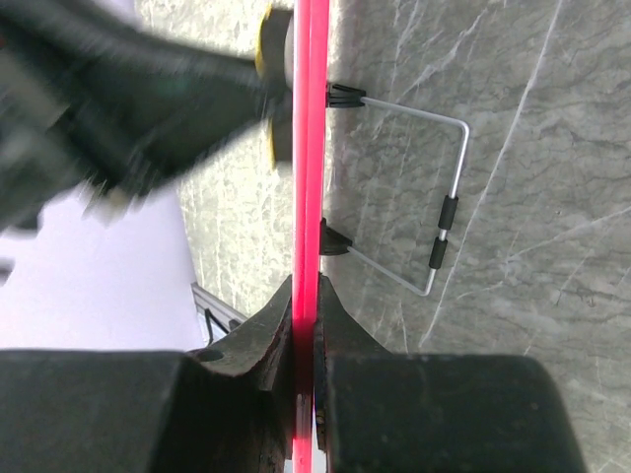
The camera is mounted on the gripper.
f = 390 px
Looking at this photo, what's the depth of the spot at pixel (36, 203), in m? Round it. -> 0.21 meters
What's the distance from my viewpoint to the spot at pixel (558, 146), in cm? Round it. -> 23 centimeters
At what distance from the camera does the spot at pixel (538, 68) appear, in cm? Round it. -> 23 centimeters
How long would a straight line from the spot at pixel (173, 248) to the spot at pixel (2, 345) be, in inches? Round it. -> 13 inches
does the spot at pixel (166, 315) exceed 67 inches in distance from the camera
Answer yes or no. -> No
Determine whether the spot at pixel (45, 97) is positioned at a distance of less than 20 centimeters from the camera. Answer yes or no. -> Yes
